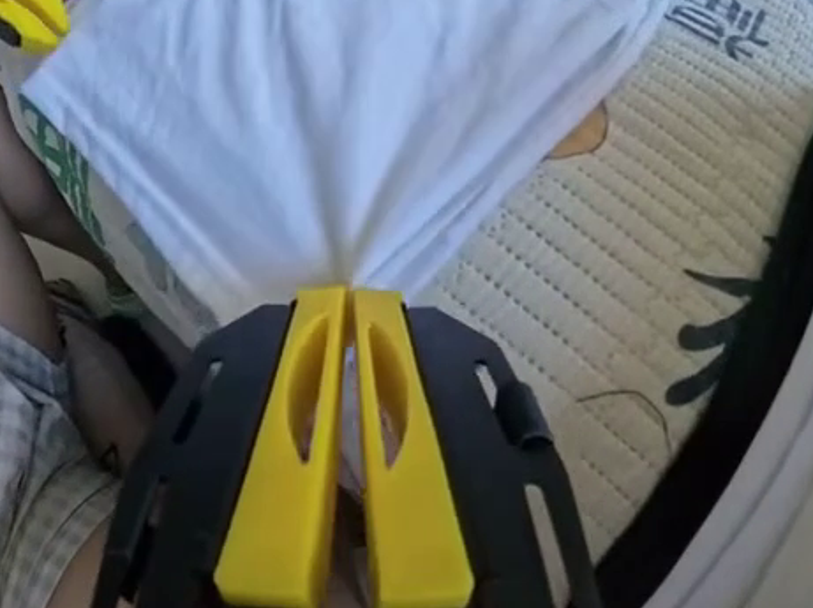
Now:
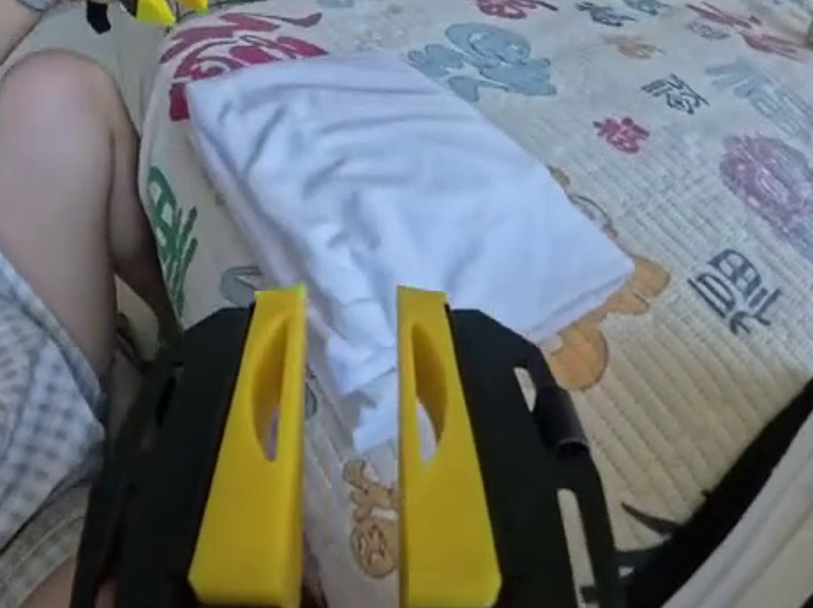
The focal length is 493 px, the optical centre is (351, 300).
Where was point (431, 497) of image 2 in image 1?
moved
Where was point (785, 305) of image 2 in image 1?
[775, 25]
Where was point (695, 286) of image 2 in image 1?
[674, 19]
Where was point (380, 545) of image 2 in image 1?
hidden
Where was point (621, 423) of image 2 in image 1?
[650, 178]
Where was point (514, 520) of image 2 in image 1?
on the gripper
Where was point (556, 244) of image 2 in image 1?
out of view
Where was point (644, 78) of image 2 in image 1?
out of view
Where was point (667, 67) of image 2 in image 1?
out of view
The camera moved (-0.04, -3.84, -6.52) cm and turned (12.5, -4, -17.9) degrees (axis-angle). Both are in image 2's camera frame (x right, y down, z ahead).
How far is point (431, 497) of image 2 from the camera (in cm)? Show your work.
Match in image 1: it moved, so can't triangulate
Estimated depth: about 7.0 cm
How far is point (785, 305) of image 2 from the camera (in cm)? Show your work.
Match in image 1: (775, 25)
Lens distortion: too large to triangulate
Estimated depth: about 29.4 cm
